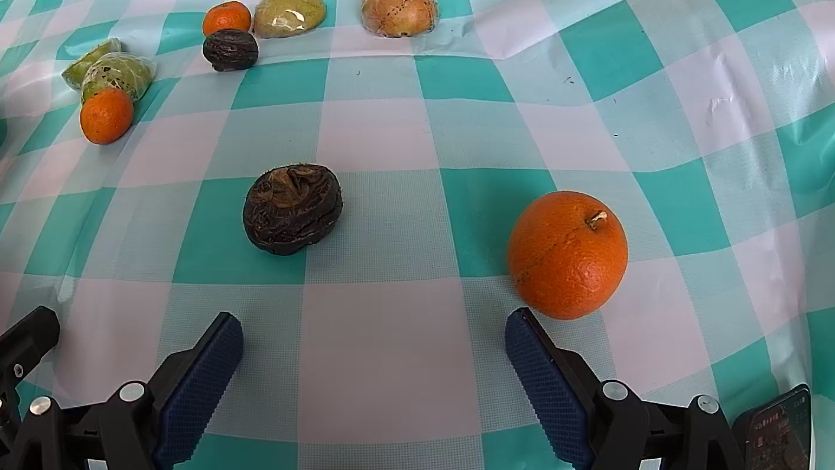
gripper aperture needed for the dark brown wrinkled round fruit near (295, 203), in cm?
Around 3.9 centimetres across.
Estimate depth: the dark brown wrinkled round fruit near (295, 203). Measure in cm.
The depth is 12.7 centimetres.
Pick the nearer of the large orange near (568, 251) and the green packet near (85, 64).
The large orange, it seems.
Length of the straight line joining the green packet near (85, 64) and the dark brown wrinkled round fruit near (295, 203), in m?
It's about 0.253 metres.
